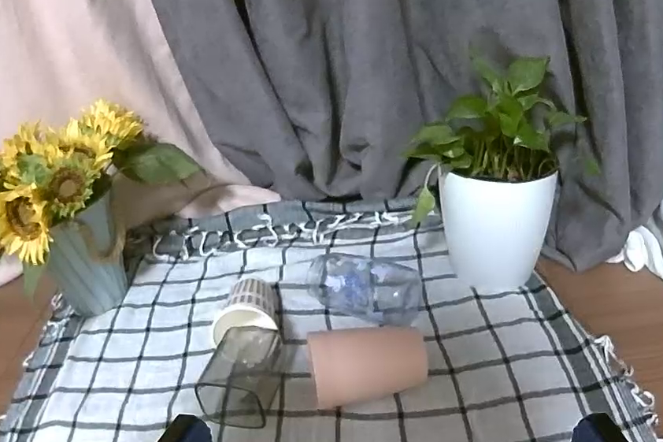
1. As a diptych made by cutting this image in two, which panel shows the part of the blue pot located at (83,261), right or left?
Left
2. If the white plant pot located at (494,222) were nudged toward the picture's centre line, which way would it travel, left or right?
Left
